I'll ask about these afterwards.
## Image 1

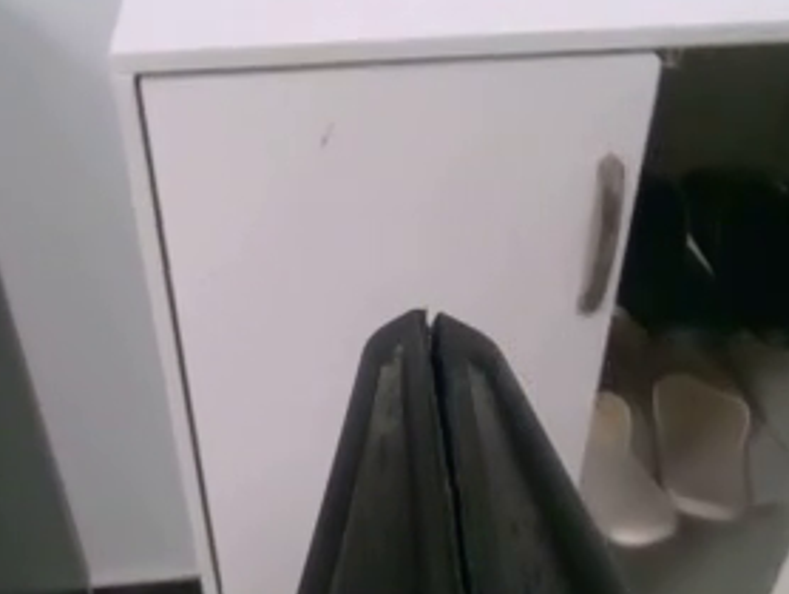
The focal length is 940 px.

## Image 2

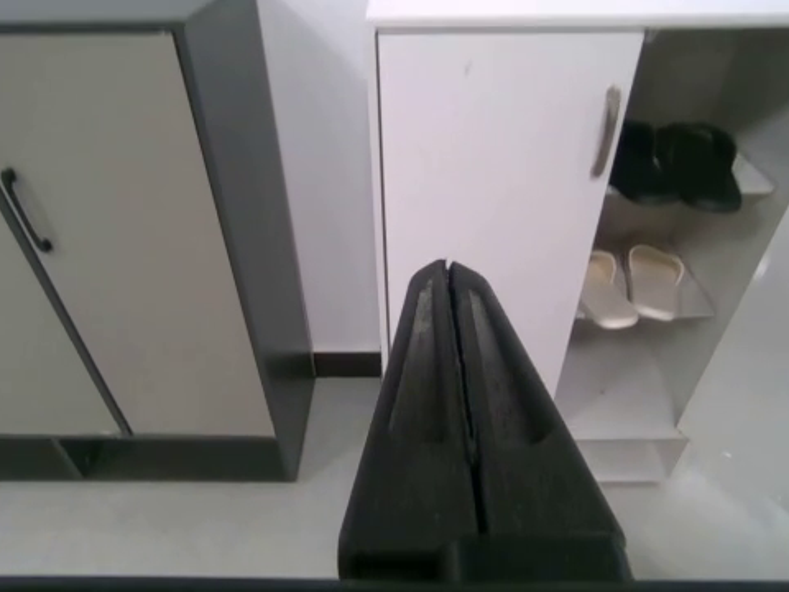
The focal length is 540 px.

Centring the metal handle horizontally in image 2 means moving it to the right.
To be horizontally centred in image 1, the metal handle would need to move left.
